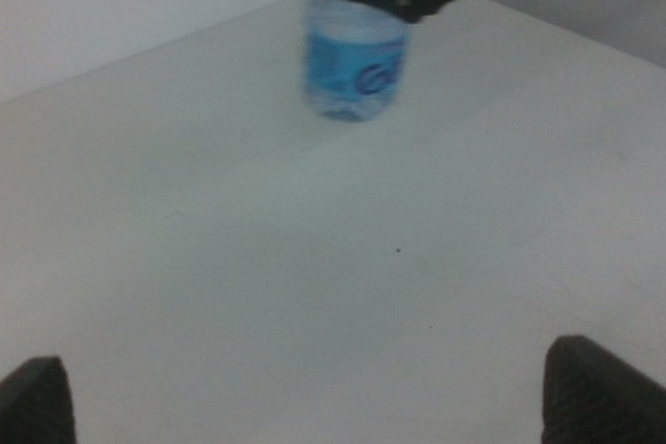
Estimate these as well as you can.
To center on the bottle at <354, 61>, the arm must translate right.
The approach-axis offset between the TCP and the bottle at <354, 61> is 44 centimetres.
